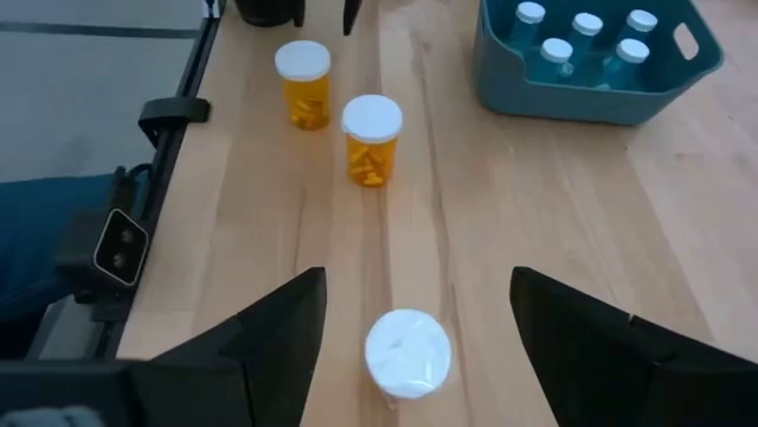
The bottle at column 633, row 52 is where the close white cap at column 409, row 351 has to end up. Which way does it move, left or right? Right.
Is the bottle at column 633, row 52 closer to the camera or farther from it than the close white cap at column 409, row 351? Farther.
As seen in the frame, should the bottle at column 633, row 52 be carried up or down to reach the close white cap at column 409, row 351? Down.
